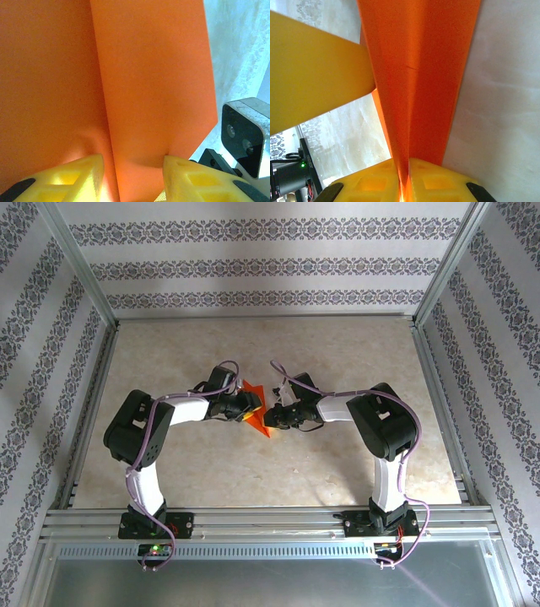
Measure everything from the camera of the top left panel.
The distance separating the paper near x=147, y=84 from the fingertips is 0.046 meters.
